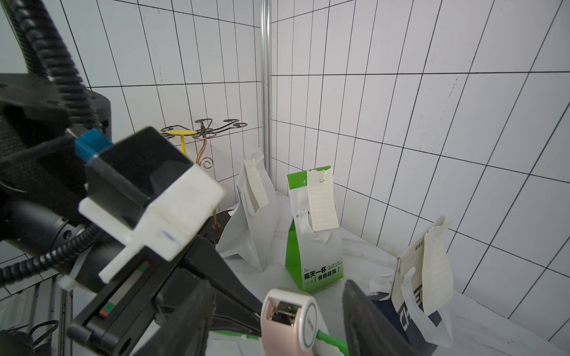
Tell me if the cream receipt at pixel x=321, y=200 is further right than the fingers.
Yes
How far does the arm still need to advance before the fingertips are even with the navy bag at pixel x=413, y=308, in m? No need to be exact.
0.12
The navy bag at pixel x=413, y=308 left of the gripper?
No
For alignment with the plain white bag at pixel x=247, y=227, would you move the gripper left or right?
left
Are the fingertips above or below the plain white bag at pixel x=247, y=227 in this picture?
Below
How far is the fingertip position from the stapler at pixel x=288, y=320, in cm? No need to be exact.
4
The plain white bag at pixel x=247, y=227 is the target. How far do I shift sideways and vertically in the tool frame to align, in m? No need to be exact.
left by 0.08, down by 0.25
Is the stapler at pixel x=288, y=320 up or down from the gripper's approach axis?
down
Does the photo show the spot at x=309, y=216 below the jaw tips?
No
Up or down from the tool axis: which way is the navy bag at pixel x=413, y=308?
down
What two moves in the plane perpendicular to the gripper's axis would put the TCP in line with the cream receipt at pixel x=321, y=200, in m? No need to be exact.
right by 0.10, down by 0.16
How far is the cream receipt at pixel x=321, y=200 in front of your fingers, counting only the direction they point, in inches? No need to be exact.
13
